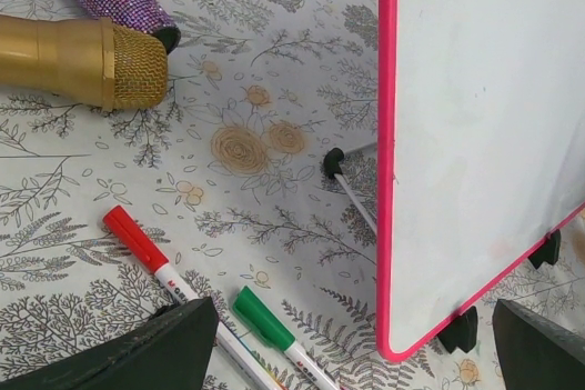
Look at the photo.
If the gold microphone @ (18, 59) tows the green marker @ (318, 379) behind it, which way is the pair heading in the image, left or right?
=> left
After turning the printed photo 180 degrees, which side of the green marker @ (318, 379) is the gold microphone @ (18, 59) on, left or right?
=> right
